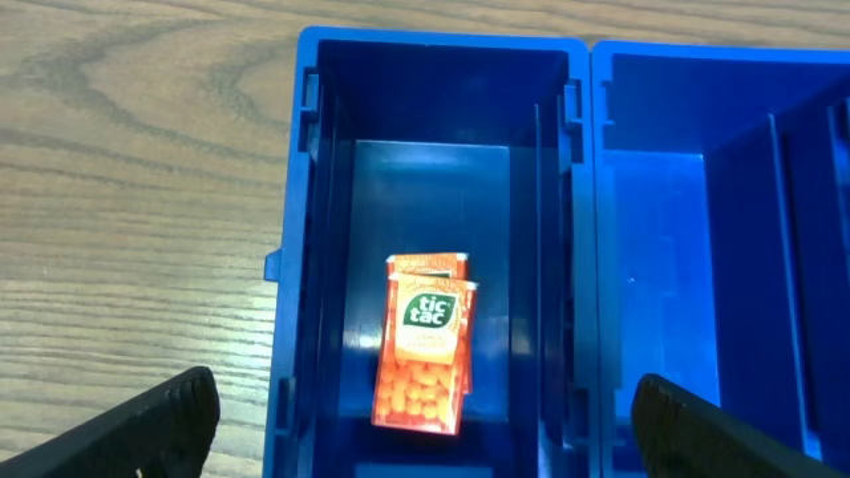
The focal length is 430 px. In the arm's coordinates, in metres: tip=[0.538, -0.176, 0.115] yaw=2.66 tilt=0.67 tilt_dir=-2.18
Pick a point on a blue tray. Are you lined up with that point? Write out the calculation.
Blue tray: pixel (299, 266)
Going straight down, the gripper lands at: (407, 370)
Gap right in the picture ≈ -0.034 m
Gap up in the picture ≈ 0.033 m
Picture right, in the arm's axes = (cos(yaw), sin(yaw)) = (cos(2.66), sin(2.66)) = (-0.886, 0.463)
Picture up, in the arm's axes = (-sin(yaw), cos(yaw)) = (-0.463, -0.886)
Move = gap right × picture right + gap up × picture up = -0.034 × (-0.886, 0.463) + 0.033 × (-0.463, -0.886) = (0.015, -0.045) m
Target = tip + move = (0.538, -0.176) + (0.015, -0.045) = (0.553, -0.221) m
Length of the move = √(0.015² + (-0.045)²) = 0.047 m
Lined up (within 0.02 m)? 0.047 ≥ 0.02, so no
